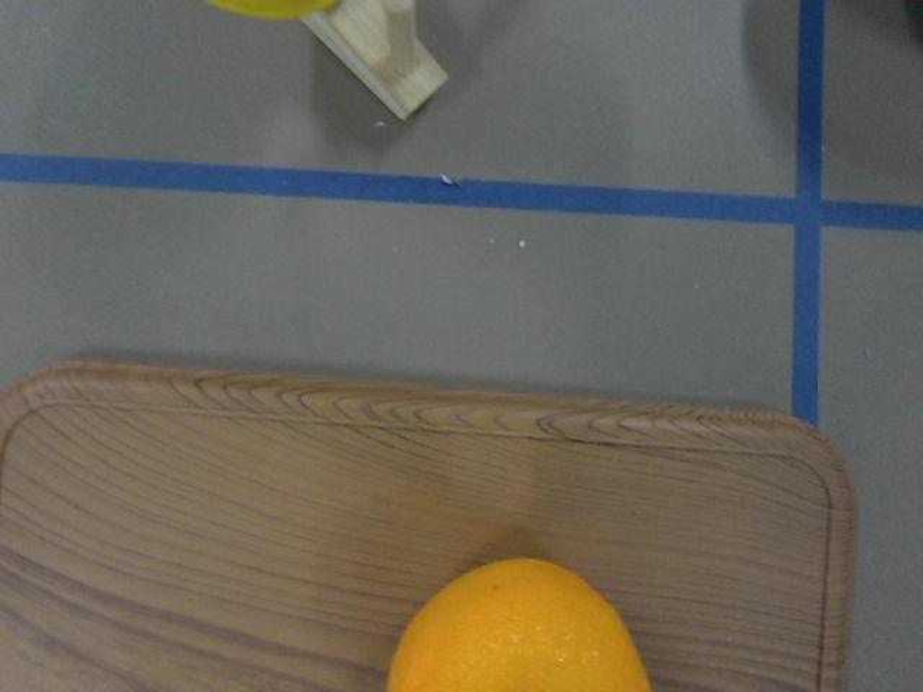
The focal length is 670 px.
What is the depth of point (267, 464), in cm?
22.2
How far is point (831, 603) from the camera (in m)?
0.232
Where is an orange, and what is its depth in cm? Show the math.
Pixel: (517, 626)
Edges: (410, 624), (623, 624)
Apparent size = 623 - 410 = 213 px
Real size ~ 6.4 cm
Distance from the camera = focal length * real size / apparent size = 670 * 6.4 / 213 = 20.1 cm
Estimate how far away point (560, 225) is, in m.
0.245
